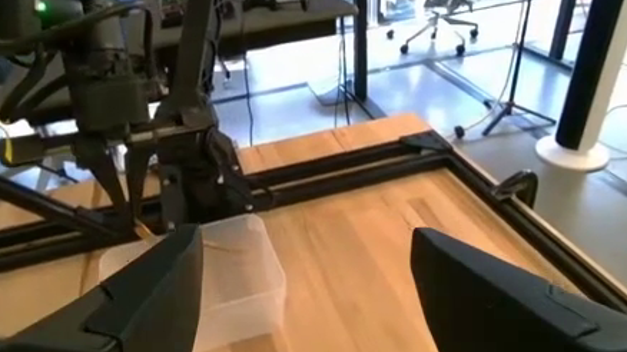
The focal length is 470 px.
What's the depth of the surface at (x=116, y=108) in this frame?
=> About 370 millimeters
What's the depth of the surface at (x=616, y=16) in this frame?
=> About 1853 millimeters
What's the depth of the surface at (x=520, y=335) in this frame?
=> About 72 millimeters
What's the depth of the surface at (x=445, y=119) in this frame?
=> About 2627 millimeters
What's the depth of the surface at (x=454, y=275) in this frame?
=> About 89 millimeters
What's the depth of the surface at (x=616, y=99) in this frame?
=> About 2722 millimeters
